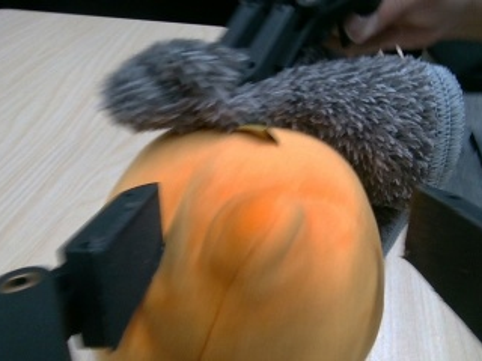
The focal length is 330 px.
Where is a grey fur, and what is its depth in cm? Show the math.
Pixel: (377, 104)
Edge pixels: (168, 42), (448, 175)
Span in the image = √((448 - 168)² + (175 - 42)²) = 310 px
Real span ≈ 11.3 cm
Distance from the camera = focal length · real span / span in the image = 330 · 11.3 / 310 = 12.0 cm
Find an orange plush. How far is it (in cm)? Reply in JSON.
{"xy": [265, 289], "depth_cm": 8.7}
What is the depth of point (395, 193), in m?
0.124
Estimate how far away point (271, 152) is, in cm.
10.6
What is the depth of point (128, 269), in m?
0.073
